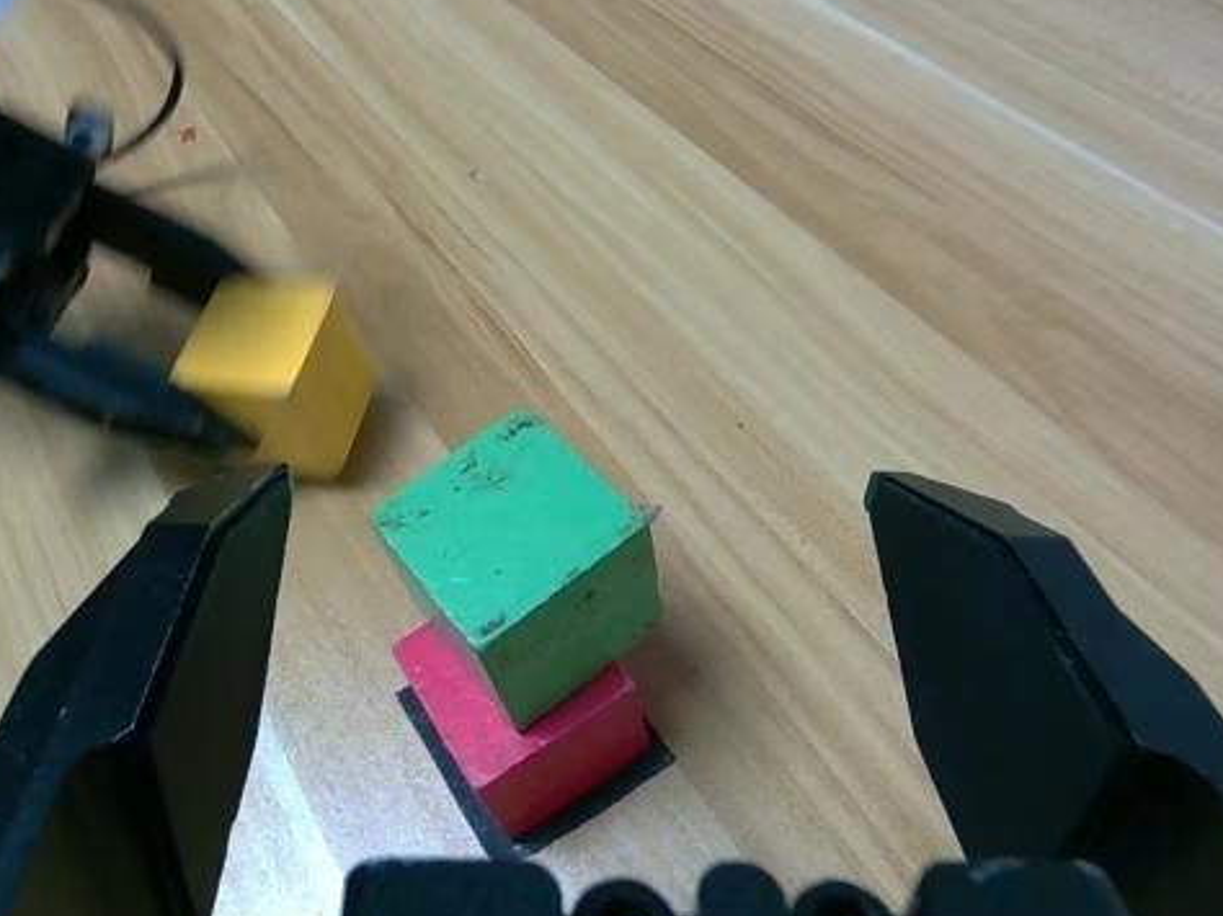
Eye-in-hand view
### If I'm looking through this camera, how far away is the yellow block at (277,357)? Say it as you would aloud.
Two hundred eighty-six millimetres.

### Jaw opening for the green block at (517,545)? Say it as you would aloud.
Forty millimetres.

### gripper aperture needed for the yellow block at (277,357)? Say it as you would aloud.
Fifty-six millimetres.

